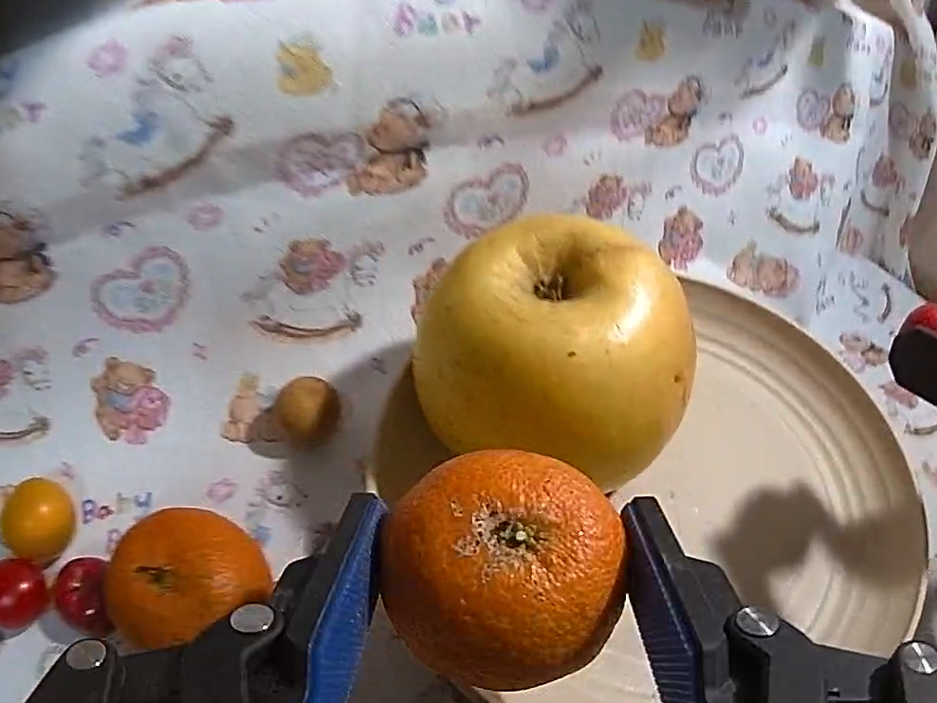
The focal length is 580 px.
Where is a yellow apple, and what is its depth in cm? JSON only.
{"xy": [556, 338], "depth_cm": 14.1}
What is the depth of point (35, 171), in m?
0.118
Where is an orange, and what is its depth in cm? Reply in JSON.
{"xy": [503, 556], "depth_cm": 9.4}
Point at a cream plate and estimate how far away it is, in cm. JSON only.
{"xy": [782, 475], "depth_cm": 19.9}
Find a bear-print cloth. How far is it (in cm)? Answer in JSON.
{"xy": [71, 266], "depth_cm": 14.7}
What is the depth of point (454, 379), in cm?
15.3
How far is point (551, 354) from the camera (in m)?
0.140
